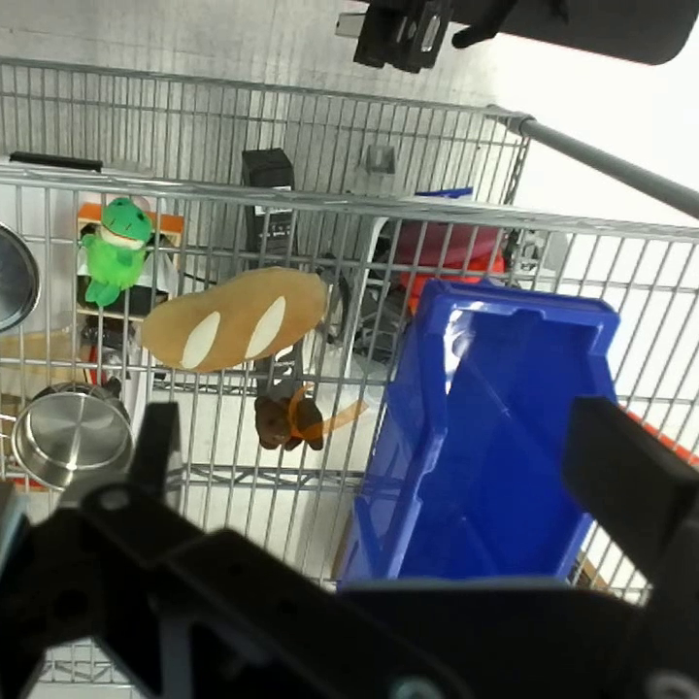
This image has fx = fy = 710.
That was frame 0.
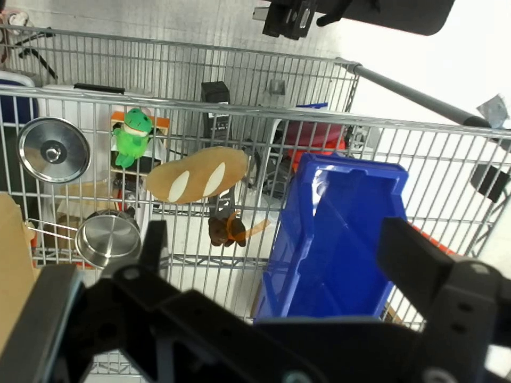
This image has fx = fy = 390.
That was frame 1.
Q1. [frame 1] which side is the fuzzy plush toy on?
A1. left

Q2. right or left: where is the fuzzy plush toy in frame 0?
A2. left

